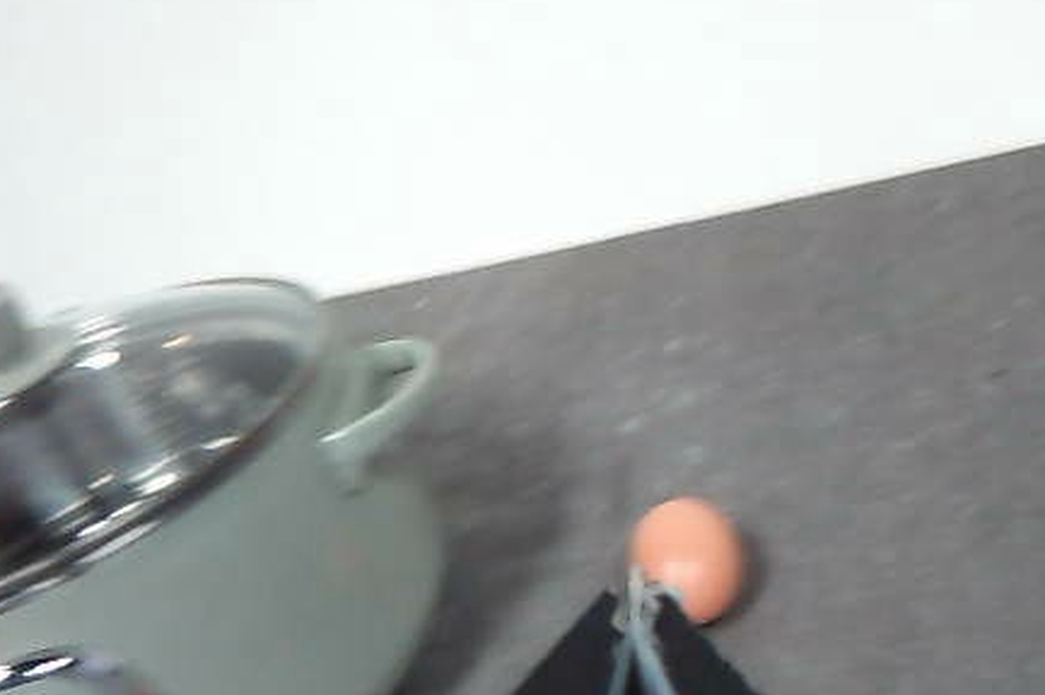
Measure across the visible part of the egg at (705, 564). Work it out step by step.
Physical span ≈ 4.8 cm
Opposite edges: (640, 522), (743, 590)
Apparent span = √((743 − 640)² + (590 − 522)²) = 123 px
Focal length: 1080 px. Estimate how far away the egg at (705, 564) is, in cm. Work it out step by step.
Depth = focal length × physical span ÷ apparent span = 1080 × 4.8 ÷ 123 = 42.1 cm
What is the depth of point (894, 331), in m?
0.57
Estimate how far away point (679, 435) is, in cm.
54.4
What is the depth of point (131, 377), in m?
0.48
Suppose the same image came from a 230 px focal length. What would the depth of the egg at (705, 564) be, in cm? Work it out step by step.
Depth = focal length × physical span ÷ apparent span = 230 × 4.8 ÷ 123 = 9.0 cm
